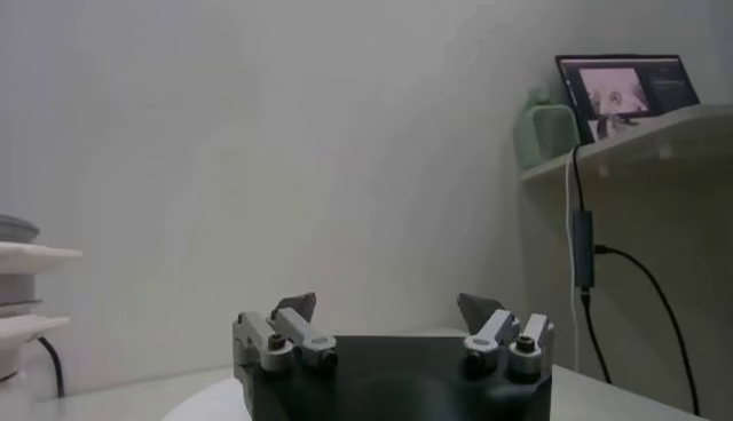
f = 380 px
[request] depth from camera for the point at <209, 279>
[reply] 65.4 cm.
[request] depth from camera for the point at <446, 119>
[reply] 82.2 cm.
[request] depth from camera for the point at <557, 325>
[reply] 83.0 cm.
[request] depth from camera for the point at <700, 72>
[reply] 107.4 cm.
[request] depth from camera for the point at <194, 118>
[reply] 68.3 cm.
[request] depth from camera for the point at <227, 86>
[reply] 70.3 cm.
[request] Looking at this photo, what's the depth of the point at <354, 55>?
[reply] 78.1 cm.
